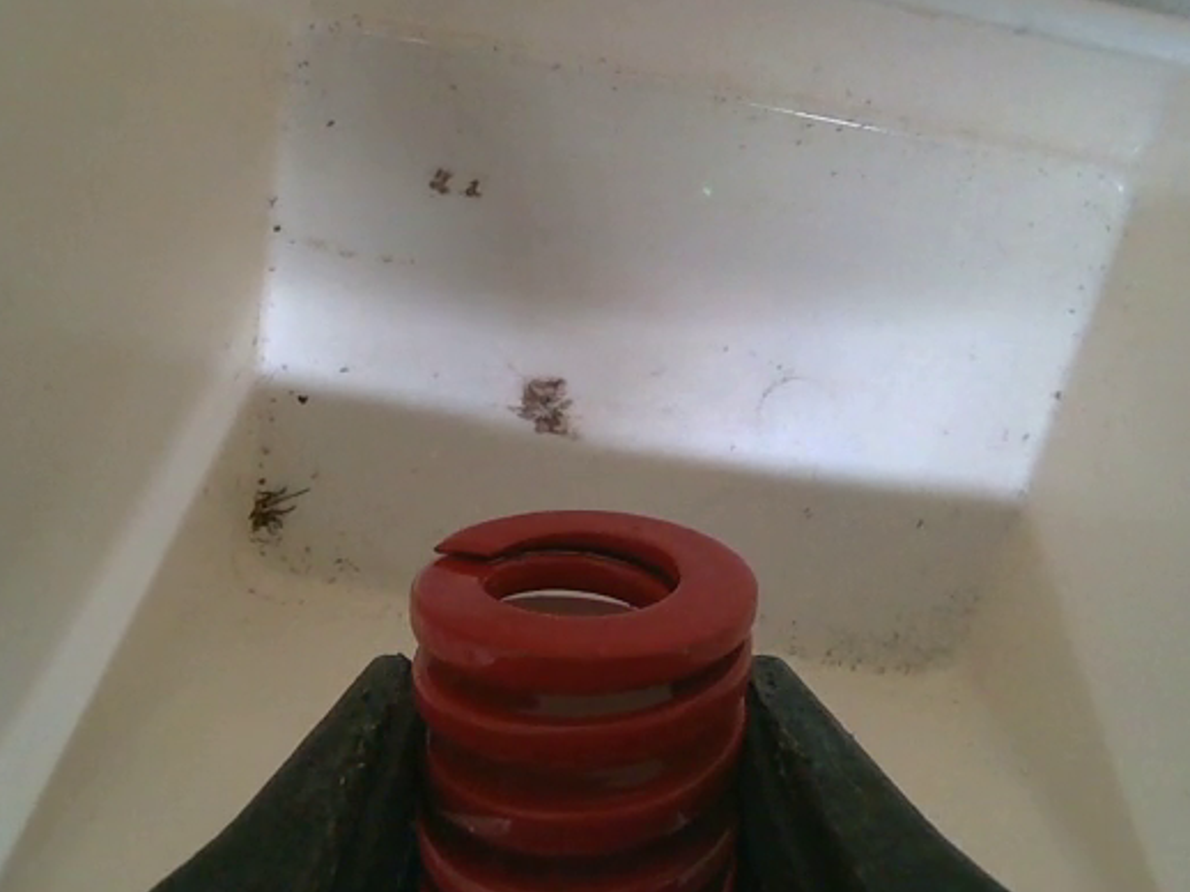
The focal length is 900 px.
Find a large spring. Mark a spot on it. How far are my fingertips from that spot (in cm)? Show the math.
Where the fingertips would meet: pixel (588, 707), depth ≈ 9.5 cm
Large spring: pixel (584, 732), depth ≈ 7.1 cm
Ahead = object depth − fingertip depth = 7.1 − 9.5 = -2.4 cm
Right of the fingertips ≈ 0.0 cm
Down from the fingertips ≈ -0.7 cm
Total distance = √(ahead² + right² + down²) = √((-2.4)² + 0.0² + (-0.7)²) = 2.5 cm
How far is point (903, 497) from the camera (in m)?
0.149
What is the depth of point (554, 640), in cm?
7.3
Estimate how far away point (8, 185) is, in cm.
7.7
